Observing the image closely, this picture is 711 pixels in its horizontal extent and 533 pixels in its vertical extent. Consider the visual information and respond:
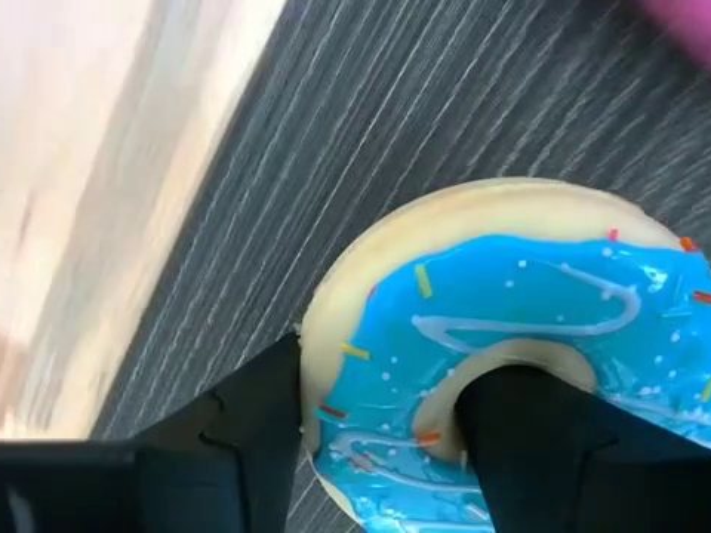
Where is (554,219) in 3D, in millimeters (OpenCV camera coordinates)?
(30, -7, 73)

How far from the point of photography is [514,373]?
8.1cm

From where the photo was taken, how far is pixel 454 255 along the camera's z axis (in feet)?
0.24

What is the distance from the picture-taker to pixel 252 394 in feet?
0.24

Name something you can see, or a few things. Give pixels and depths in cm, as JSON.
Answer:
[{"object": "blue-iced donut", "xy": [531, 356], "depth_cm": 7.9}]

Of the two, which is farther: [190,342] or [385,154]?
[190,342]

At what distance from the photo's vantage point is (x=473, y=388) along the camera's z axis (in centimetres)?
8.8

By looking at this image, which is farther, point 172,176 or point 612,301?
point 172,176

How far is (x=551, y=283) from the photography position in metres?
0.07

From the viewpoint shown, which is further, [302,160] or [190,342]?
[190,342]

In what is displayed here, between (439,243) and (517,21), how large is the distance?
77mm

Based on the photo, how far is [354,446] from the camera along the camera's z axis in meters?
0.09

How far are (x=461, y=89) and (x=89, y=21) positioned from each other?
0.329ft

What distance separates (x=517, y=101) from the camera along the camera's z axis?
12.5 centimetres

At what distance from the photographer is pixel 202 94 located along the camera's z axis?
12.9cm

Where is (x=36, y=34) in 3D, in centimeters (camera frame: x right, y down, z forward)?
(-8.7, -6.3, 12.7)

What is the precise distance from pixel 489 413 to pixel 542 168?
0.246ft

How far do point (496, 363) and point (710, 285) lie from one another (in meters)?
0.03
